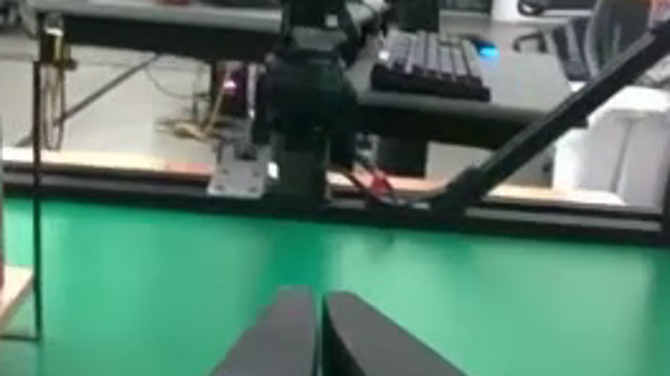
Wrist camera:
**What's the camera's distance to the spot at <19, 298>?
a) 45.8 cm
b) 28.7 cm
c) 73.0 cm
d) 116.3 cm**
a) 45.8 cm

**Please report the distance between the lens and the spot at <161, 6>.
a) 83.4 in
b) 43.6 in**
b) 43.6 in

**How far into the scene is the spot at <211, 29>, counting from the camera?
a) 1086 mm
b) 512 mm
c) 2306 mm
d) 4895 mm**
a) 1086 mm

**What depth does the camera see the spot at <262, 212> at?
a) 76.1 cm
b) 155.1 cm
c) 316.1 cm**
a) 76.1 cm

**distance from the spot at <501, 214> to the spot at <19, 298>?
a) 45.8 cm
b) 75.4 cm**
a) 45.8 cm

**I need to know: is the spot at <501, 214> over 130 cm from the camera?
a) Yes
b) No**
b) No

